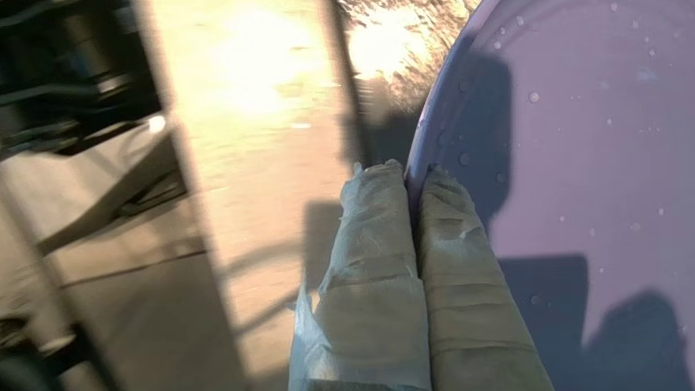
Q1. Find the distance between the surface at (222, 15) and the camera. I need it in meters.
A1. 0.287 meters

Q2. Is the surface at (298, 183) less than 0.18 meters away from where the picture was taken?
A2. nope

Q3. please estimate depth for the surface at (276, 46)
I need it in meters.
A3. 0.291 meters

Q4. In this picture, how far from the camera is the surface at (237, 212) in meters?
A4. 0.308 meters

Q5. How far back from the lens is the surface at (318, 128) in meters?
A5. 0.301 meters

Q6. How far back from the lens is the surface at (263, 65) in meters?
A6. 0.293 meters

